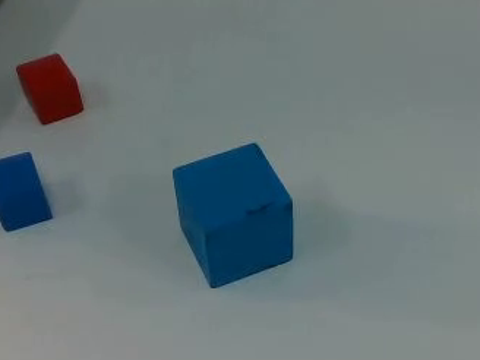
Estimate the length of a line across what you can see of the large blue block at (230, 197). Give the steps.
Physical size: about 6.8 cm
Opposite edges: (216, 154), (256, 273)
Apparent size = sqrt((256 - 216)^2 + (273 - 154)^2) = 126 px
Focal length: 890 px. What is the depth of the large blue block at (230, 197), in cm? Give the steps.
Depth = focal length * physical size / apparent size = 890 * 6.8 / 126 = 48.0 cm
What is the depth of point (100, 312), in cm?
47.4
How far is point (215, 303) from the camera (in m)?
0.48
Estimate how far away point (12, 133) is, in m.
0.57
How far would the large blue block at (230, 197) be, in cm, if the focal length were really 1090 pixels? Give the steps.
Depth = focal length * physical size / apparent size = 1090 * 6.8 / 126 = 58.8 cm
